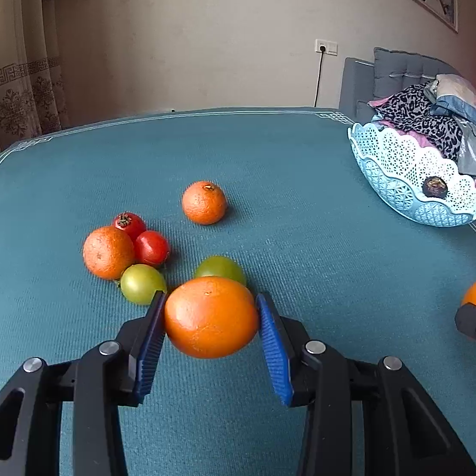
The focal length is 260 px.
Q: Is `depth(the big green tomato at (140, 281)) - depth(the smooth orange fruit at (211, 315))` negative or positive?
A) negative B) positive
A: B) positive
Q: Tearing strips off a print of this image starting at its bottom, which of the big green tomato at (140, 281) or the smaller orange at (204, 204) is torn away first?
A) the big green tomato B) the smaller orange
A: A) the big green tomato
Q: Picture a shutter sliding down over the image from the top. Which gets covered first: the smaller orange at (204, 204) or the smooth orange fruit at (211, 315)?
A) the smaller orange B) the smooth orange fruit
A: A) the smaller orange
